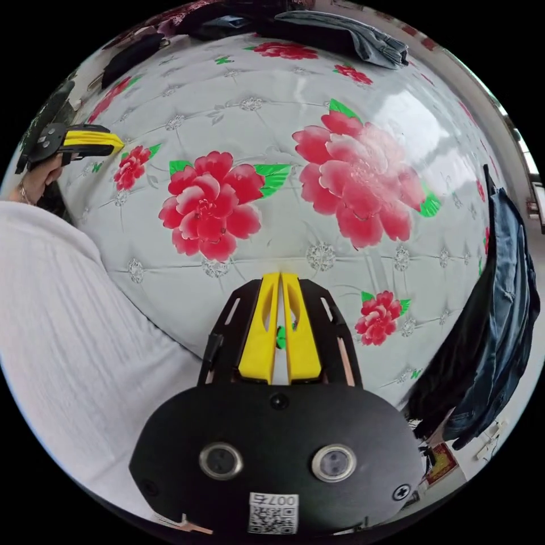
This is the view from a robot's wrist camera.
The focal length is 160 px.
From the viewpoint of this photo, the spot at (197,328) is 0.23 m away.
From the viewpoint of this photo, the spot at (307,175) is 0.19 m away.
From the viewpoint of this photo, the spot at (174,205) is 0.20 m away.
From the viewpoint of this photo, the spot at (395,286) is 0.22 m away.
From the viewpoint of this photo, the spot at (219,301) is 0.22 m away.
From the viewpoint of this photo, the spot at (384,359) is 0.25 m away.
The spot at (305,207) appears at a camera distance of 0.20 m.
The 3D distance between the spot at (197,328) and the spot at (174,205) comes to 0.19 m.
